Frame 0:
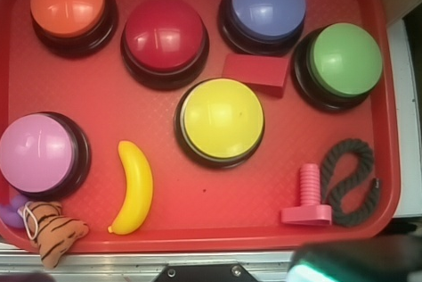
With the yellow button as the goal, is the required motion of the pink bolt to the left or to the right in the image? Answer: left
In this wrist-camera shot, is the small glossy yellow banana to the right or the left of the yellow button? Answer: left
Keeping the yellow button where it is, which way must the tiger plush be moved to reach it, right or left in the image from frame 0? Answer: right
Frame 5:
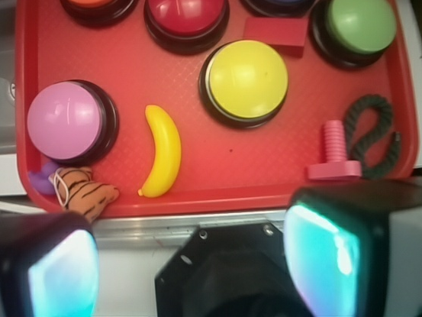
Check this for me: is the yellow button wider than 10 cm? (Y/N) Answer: N
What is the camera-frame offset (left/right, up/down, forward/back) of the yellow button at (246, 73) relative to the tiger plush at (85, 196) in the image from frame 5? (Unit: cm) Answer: right 14.1 cm, then up 10.9 cm, then forward 0.5 cm
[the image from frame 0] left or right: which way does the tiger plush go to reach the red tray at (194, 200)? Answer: right
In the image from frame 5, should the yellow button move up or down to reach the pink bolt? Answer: down
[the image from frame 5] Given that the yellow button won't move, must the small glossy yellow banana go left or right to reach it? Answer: right
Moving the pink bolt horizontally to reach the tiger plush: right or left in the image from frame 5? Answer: left
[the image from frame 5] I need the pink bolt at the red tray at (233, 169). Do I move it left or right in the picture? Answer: left
